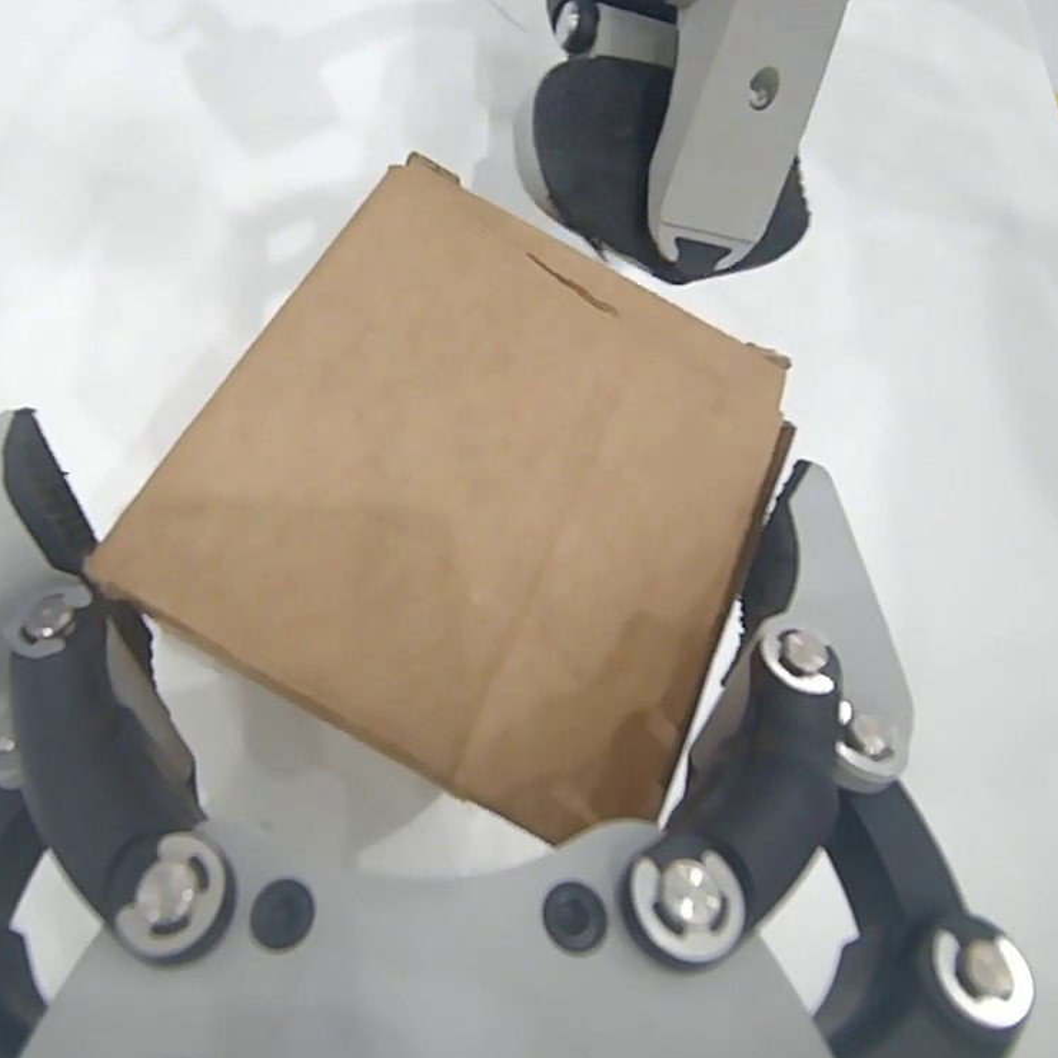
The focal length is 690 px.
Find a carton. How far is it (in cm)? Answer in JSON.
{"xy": [449, 555], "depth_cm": 9.2}
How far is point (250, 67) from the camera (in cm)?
21.4
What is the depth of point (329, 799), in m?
0.152
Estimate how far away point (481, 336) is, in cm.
10.7
